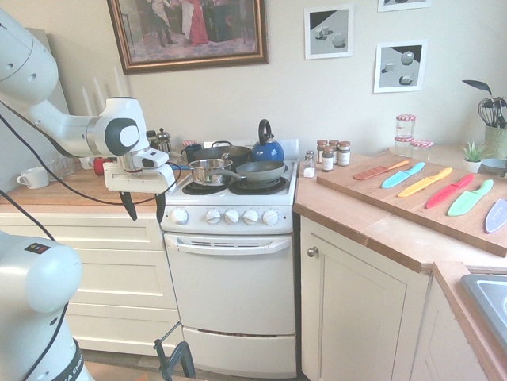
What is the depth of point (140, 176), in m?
0.844
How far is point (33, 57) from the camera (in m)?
0.474
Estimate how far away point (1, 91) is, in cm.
48.6
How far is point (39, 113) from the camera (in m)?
0.624
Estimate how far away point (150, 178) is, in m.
0.838
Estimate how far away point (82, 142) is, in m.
0.694
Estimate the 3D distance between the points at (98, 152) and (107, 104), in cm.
12.4
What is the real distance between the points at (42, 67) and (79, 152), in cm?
25.6
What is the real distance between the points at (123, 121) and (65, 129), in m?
0.126
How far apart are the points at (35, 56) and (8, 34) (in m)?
0.046
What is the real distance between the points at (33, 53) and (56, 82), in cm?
6.0
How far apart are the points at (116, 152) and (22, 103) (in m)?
0.208
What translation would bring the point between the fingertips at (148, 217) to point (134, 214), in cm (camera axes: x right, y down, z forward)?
-4.2, -0.9, -0.1
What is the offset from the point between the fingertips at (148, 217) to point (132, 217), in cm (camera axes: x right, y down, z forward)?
-4.6, -0.2, -0.2
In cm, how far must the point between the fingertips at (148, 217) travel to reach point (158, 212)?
5.3
